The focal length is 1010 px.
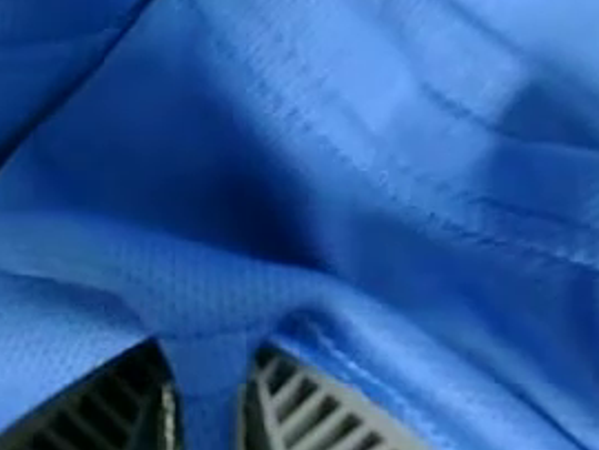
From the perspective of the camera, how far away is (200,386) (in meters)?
0.12

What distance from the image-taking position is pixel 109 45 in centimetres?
14.4

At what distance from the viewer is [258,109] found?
0.14 meters

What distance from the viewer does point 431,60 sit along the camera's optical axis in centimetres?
14.9

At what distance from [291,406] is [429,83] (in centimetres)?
5.9

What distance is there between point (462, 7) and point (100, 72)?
5.4cm

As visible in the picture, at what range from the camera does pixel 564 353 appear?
151mm

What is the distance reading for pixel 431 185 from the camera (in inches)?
5.94

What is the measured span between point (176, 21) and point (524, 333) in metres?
0.07

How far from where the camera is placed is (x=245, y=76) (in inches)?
5.65

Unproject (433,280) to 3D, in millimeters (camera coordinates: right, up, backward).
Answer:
(20, -8, -151)

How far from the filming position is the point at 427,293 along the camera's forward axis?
0.15m

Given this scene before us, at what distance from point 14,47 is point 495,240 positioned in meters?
0.07

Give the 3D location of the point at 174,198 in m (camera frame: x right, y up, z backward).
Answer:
(-0.018, 0.004, -0.147)

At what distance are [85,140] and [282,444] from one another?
61 mm

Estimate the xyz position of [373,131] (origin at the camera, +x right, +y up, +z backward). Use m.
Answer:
(0.011, 0.014, -0.148)

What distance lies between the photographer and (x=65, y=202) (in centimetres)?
14.4
